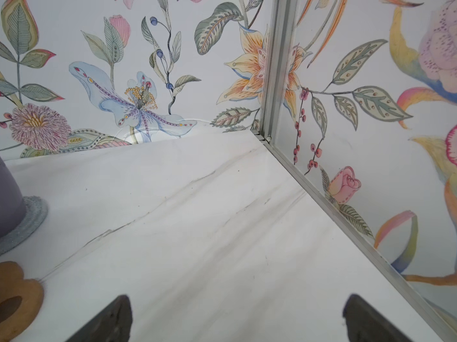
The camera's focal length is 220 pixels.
- Determine whether the brown paw-print coaster near (17, 293) is within 57 centimeters of the end-effector fingertips.
- Yes
